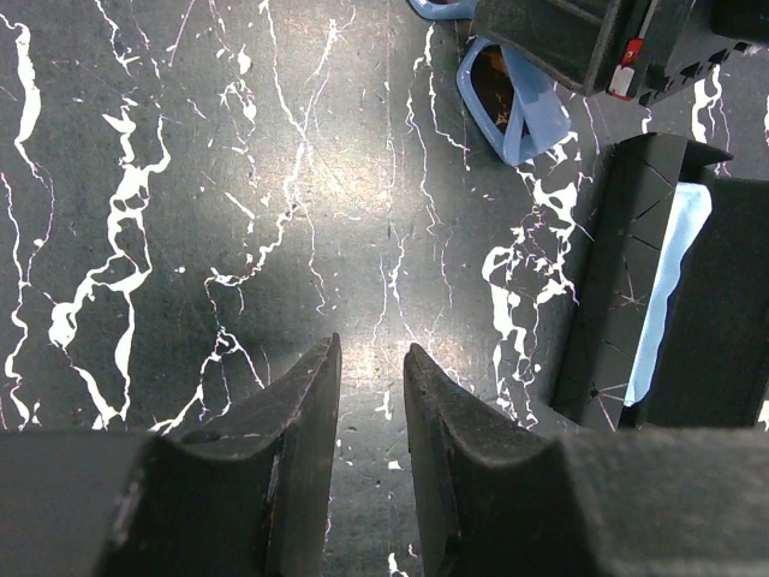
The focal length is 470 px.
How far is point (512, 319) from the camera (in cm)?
26.5
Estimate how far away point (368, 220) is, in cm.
24.1
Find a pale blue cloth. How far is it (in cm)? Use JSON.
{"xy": [692, 204], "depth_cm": 26.3}
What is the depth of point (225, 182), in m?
0.223
